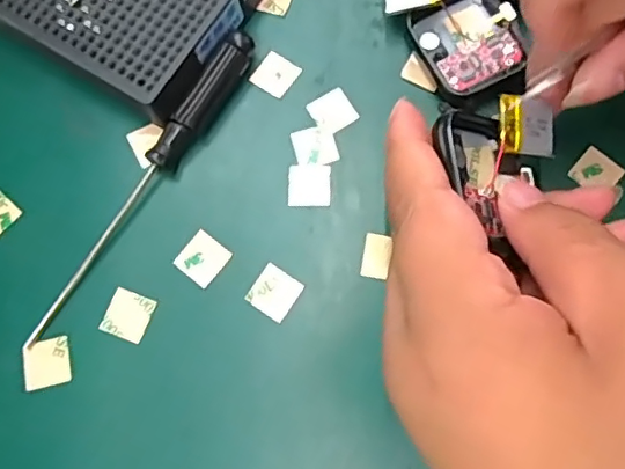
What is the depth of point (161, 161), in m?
0.232
